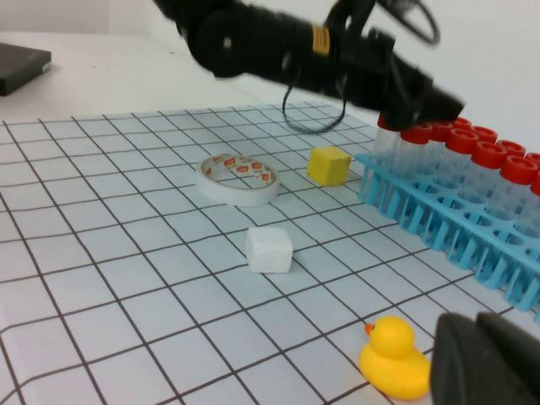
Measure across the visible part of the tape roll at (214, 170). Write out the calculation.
Actual size: about 9.0 cm
Edge pixels: (196, 180), (278, 180)
Size in the image = 278 - 196 = 82 px
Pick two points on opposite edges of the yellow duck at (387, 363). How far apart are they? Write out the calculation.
Actual size: about 3.7 cm
Edge pixels: (364, 376), (415, 349)
Size in the image = sqrt((415 - 364)^2 + (376 - 349)^2) = 58 px
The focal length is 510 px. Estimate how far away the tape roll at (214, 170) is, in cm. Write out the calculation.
Distance from the camera = focal length * actual size / size in the image = 510 * 9.0 / 82 = 56.0 cm
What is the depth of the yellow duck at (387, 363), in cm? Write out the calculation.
Distance from the camera = focal length * actual size / size in the image = 510 * 3.7 / 58 = 32.5 cm
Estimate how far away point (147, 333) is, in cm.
34.8
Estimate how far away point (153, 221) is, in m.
0.476
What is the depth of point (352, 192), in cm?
59.6
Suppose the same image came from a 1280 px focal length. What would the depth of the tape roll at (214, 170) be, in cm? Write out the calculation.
Distance from the camera = focal length * actual size / size in the image = 1280 * 9.0 / 82 = 140.5 cm
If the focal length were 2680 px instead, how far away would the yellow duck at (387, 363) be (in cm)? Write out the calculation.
Distance from the camera = focal length * actual size / size in the image = 2680 * 3.7 / 58 = 171.0 cm
